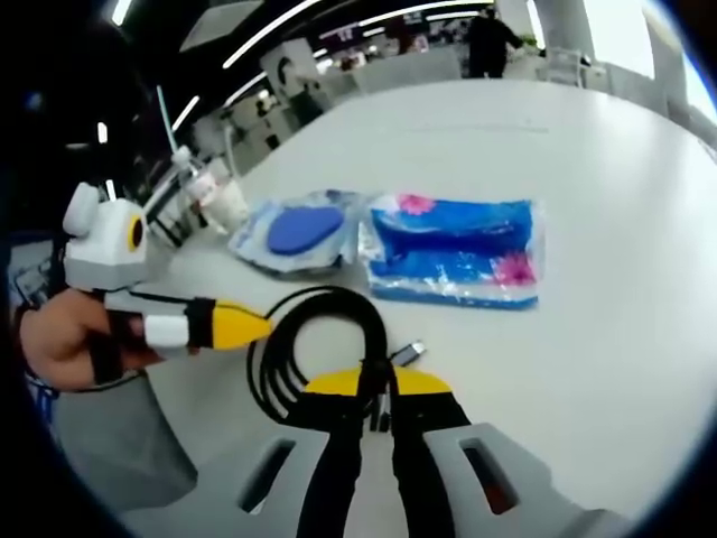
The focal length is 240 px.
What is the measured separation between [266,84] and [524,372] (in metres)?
4.94

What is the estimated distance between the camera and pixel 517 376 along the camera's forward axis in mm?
104

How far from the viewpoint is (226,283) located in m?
0.26

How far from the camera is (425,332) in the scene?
0.475 ft

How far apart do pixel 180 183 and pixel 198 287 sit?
176mm

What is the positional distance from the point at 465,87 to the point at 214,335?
84.3 cm

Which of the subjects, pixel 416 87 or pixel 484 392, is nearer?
pixel 484 392

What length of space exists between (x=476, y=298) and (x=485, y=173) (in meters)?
0.16

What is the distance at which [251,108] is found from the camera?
11.371 ft

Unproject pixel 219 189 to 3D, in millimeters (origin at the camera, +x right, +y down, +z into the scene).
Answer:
(-238, -116, 310)

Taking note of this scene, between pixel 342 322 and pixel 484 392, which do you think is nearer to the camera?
pixel 484 392

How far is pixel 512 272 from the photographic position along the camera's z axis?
0.463ft

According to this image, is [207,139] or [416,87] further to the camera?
[207,139]

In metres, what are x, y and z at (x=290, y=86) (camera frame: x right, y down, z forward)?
(-1.106, -2.488, 2.541)

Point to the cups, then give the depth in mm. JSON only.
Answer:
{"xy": [219, 196], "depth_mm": 266}

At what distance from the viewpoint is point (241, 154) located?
370.7 centimetres

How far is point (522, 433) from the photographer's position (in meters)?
0.08

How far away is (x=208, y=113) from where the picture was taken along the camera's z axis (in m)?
3.30
